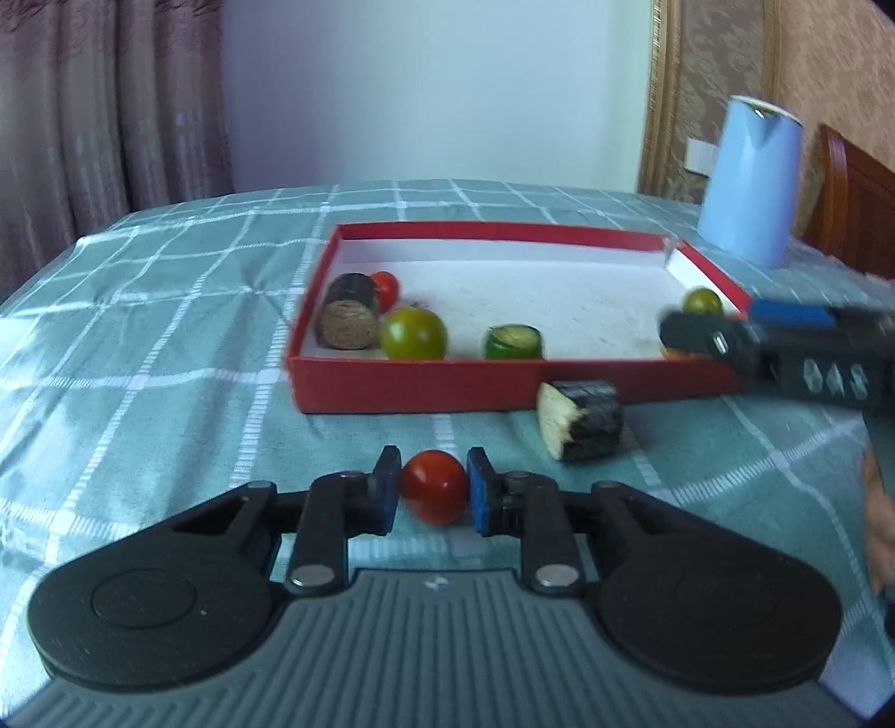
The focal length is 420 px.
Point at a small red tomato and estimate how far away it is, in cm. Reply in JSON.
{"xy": [433, 476], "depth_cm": 13.3}
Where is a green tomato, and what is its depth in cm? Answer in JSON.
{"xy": [408, 332], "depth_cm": 20.5}
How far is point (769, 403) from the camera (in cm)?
20.6
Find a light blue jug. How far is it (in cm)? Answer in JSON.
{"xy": [747, 213], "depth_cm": 42.5}
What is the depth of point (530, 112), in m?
0.965
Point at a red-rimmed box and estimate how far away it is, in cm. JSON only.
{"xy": [594, 289], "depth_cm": 31.4}
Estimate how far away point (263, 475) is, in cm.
16.2
